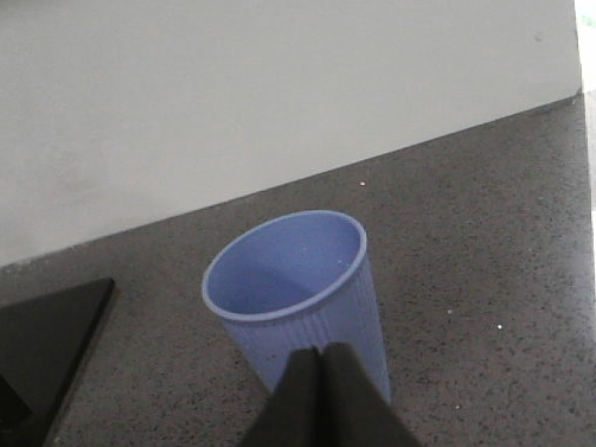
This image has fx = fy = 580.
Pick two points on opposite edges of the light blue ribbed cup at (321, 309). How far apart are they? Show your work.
Actual size: about 7.2 cm
Opposite edges: (224, 325), (376, 301)
Apparent size = sqrt((376 - 224)^2 + (325 - 301)^2) = 154 px
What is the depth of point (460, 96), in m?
0.545
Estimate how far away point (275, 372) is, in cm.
26.8
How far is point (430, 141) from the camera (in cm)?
56.1
